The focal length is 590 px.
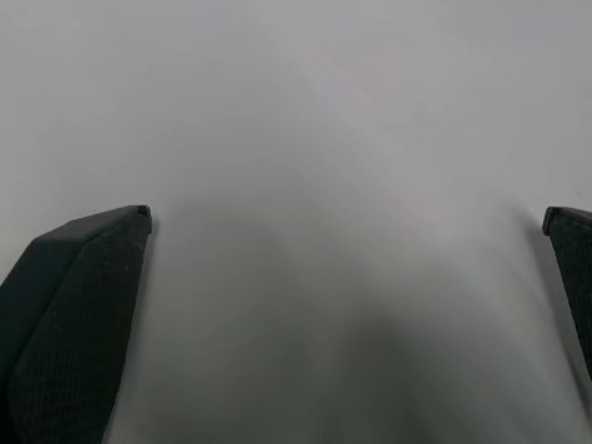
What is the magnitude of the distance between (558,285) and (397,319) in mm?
30

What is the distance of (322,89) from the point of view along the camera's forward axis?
0.130 meters

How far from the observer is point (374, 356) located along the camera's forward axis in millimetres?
96

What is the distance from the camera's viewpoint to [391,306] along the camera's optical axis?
0.331 feet

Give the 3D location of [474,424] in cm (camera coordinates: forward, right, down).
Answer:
(9.1, 2.7, 3.1)

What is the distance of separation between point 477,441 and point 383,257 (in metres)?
0.034

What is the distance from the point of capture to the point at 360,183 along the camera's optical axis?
0.378 ft

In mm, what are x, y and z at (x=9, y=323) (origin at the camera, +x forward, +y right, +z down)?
(62, -30, 11)

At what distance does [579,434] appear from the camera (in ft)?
0.295

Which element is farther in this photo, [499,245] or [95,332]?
[499,245]

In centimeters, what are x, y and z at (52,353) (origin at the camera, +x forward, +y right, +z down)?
(6.5, -2.7, 1.4)

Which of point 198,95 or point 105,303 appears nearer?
point 105,303

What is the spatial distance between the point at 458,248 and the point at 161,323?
54 millimetres

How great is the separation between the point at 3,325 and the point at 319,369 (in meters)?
0.049

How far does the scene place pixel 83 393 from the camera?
0.236 ft

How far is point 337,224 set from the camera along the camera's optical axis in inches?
4.32

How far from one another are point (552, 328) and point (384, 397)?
3.2 centimetres

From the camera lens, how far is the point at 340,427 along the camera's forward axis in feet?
0.296

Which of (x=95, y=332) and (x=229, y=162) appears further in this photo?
(x=229, y=162)

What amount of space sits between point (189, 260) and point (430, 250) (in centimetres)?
4.4

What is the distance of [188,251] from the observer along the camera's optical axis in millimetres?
104
